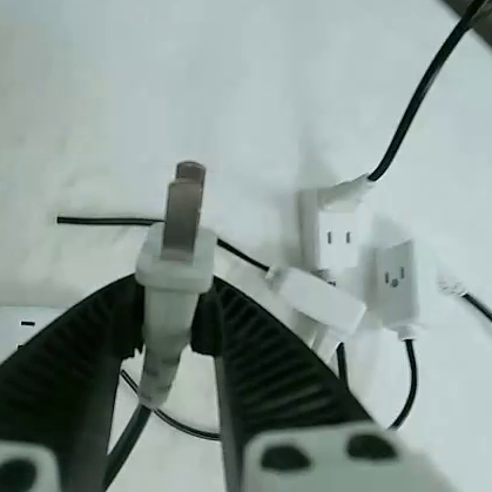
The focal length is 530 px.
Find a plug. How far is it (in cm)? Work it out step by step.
Position in the image: (405, 265)
Opposite edges: (406, 242), (406, 338)
Size in pixels = 338 − 242 = 96 px
Actual size ≈ 5.8 cm
Distance from the camera = focal length × actual size / size in pixels = 530 × 5.8 / 96 = 32.0 cm
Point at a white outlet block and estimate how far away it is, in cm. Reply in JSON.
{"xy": [17, 324], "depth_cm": 29.2}
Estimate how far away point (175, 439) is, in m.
0.300
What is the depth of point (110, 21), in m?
0.335
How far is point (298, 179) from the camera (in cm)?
33.8
